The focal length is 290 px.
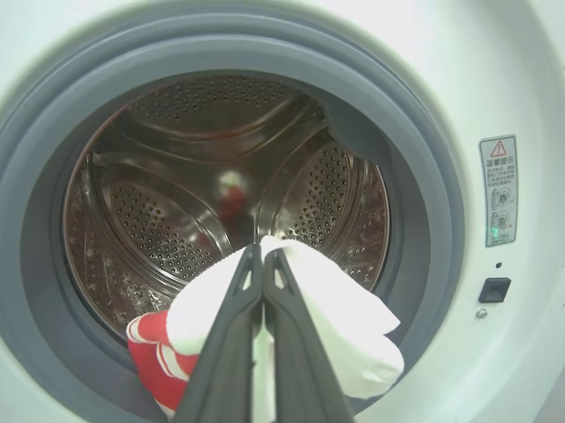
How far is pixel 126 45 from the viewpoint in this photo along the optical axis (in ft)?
0.413

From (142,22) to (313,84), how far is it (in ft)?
0.287

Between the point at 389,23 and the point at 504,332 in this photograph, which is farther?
the point at 504,332

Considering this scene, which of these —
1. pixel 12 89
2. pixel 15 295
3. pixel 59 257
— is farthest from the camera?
pixel 59 257

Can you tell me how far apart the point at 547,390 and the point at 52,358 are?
0.393 metres

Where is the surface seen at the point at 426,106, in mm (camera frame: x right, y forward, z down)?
(79, 161, -58)

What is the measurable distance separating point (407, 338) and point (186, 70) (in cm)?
24.2

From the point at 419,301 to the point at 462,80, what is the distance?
155 millimetres

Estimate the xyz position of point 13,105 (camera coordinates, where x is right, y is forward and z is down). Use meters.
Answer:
(-0.133, 0.127, -0.053)

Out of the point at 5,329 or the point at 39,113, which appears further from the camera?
the point at 5,329

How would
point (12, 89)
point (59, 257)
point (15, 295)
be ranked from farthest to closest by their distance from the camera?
point (59, 257)
point (15, 295)
point (12, 89)

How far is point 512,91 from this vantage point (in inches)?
6.56

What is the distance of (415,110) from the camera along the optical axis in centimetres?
15.9

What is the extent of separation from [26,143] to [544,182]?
31.1cm

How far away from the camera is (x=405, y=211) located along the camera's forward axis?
218 mm

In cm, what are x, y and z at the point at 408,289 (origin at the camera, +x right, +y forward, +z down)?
(9.9, 23.4, 6.1)

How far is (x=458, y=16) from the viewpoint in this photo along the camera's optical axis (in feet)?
0.474

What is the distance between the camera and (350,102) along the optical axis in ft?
0.510

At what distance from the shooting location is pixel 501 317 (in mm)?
231

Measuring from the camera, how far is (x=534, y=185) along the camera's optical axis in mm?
194

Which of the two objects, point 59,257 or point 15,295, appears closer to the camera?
point 15,295

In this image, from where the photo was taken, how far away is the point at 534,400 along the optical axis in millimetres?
249

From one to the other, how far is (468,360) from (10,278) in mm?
337
